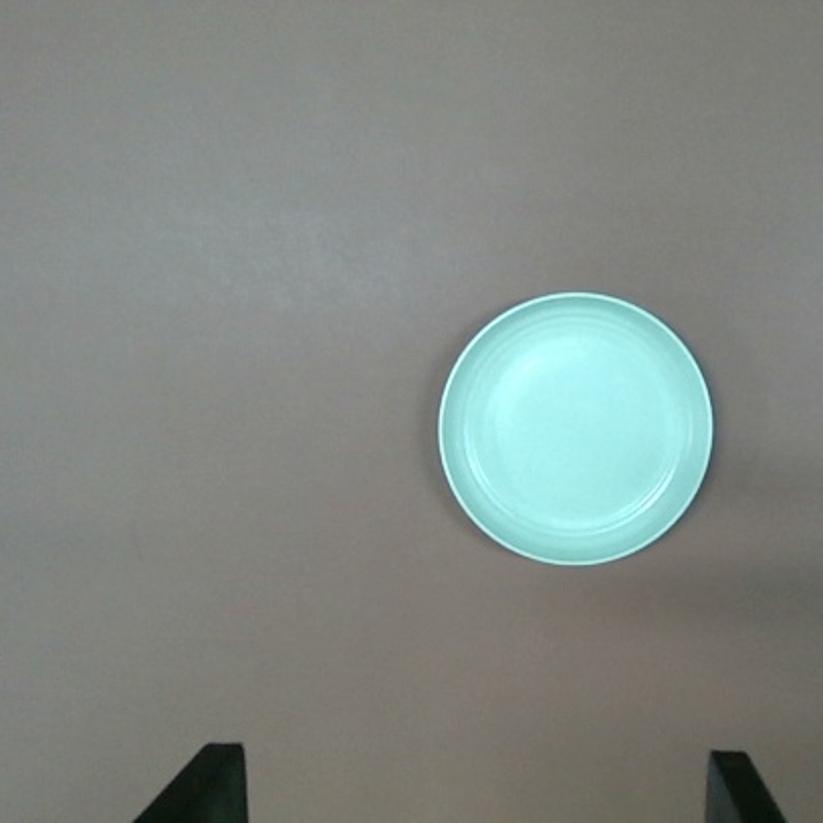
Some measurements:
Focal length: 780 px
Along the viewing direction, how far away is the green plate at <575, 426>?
59.1 cm
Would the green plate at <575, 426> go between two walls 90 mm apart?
No
